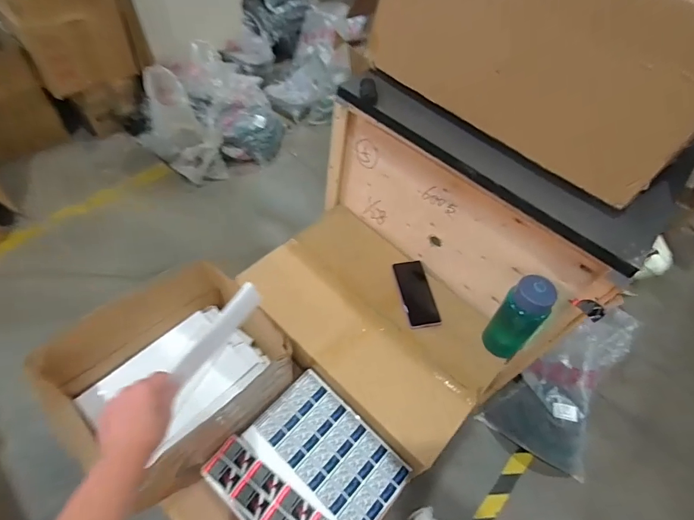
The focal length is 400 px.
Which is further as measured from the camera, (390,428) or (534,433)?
(534,433)

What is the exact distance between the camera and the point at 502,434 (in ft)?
4.278

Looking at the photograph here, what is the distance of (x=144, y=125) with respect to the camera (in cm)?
200.5

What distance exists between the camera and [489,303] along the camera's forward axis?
2.957 ft

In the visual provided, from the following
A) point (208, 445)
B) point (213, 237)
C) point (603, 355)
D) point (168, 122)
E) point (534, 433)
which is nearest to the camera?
point (208, 445)

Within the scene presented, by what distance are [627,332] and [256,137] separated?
5.542ft

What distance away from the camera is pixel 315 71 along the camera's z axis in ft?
7.584

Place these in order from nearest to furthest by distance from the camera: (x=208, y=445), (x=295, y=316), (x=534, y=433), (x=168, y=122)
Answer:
(x=208, y=445) < (x=295, y=316) < (x=534, y=433) < (x=168, y=122)

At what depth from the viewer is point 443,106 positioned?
74.9cm

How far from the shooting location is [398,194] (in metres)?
0.916

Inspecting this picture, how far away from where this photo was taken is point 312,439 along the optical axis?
0.775 metres

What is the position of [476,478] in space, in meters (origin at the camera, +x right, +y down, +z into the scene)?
(0.396, 0.669, 1.233)

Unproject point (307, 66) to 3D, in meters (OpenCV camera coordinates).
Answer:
(-0.229, -1.119, 2.328)

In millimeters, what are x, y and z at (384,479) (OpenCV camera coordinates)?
(69, 405, 744)

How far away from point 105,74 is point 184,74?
14.75 inches

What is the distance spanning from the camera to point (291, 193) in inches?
82.11

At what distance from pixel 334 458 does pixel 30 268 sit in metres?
1.596

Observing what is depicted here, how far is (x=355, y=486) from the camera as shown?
2.416ft

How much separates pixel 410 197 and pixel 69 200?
1557mm

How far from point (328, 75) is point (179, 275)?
191.7cm

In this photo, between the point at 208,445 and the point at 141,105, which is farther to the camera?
the point at 141,105

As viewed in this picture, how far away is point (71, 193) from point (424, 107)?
1.628 metres

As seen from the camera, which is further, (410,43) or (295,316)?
(295,316)
